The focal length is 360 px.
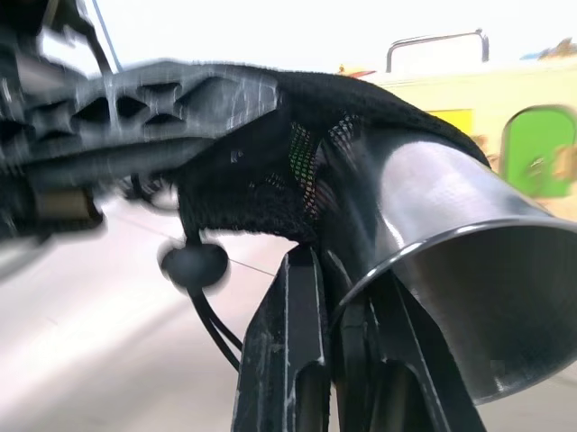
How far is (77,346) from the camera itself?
0.884 ft

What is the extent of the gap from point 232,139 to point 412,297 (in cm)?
4.8

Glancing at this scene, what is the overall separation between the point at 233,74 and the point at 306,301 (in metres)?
0.049

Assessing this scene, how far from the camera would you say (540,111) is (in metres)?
0.249

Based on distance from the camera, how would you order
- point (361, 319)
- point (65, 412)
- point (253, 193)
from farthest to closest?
1. point (65, 412)
2. point (253, 193)
3. point (361, 319)

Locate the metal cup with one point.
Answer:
(450, 271)

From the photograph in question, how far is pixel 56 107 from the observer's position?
0.077 metres

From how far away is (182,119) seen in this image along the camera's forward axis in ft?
0.237

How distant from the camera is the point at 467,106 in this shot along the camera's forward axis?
27.5cm

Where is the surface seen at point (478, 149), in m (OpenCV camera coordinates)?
(0.050, -0.017, 0.090)

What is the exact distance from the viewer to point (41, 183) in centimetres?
8.2

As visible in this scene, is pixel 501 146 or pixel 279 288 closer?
pixel 279 288

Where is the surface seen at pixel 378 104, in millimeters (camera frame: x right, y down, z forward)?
(23, -28, 88)

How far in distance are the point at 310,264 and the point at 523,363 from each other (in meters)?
0.055

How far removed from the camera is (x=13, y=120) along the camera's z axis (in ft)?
0.260

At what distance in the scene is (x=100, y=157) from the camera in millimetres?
78

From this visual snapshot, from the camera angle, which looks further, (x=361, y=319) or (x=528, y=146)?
(x=528, y=146)

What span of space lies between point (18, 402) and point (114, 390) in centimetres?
6.9
